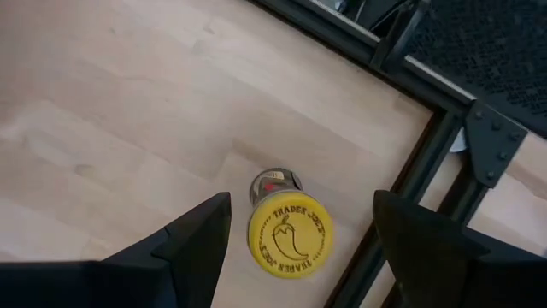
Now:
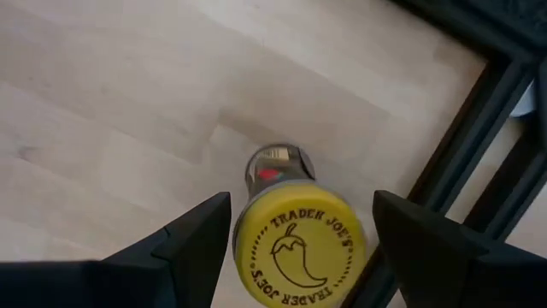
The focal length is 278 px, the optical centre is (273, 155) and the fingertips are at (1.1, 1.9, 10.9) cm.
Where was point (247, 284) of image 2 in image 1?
[256, 256]
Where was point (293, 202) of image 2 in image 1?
[287, 202]
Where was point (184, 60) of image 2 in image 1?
[207, 103]
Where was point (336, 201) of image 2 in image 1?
[314, 202]
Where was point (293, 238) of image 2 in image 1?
[286, 225]
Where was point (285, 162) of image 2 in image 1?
[281, 180]
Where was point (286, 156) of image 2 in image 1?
[282, 177]
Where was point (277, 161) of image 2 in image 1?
[275, 179]
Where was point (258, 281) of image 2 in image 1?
[263, 254]
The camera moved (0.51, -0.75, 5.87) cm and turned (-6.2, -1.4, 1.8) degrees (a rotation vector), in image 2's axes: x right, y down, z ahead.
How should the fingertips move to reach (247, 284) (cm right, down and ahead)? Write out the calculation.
Same point in image 1: (256, 256)
Lens distortion: small
Corrected for the turn = (256, 256) rotated by (6.2, 1.4, -1.8) degrees = (266, 223)
Disparity in y = 223 − 284 = -61 px
Pixels from centre = 223 − 155 = 68 px
Depth = (focal length × move down − pixels from centre × move ahead) / disparity = (278 × (-0.75) − 68 × 5.87) / (-61) = (-208.5 − 399.16) / (-61) = -607.66 / (-61) = 10.0 cm
Right of the camera = (x − centre x) × depth / focal length = (247 − 273) × 10.0 / 278 = -0.9 cm
Down from the camera = (y − centre y) × depth / focal length = (284 − 155) × 10.0 / 278 = 4.6 cm
Offset = (right, down, depth) − fingertips = (-0.9, 4.6, 10.0) − (1.1, 1.9, 10.9) = (-2.0, 2.7, -0.9) cm
Between the fingers? no
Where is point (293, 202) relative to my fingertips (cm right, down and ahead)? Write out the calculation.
Same point in image 1: (287, 202)
Lens distortion: small
Corrected for the turn = (287, 202) rotated by (6.2, 1.4, -1.8) degrees = (295, 171)
Disparity in y = 171 − 202 = -31 px
Pixels from centre = 171 − 155 = 16 px
Depth = (focal length × move down − pixels from centre × move ahead) / disparity = (278 × (-0.75) − 16 × 5.87) / (-31) = (-208.5 − 93.92) / (-31) = -302.42 / (-31) = 9.8 cm
Right of the camera = (x − centre x) × depth / focal length = (293 − 273) × 9.8 / 278 = 0.7 cm
Down from the camera = (y − centre y) × depth / focal length = (202 − 155) × 9.8 / 278 = 1.7 cm
Offset = (right, down, depth) − fingertips = (0.7, 1.7, 9.8) − (1.1, 1.9, 10.9) = (-0.4, -0.2, -1.1) cm
Between the fingers? yes
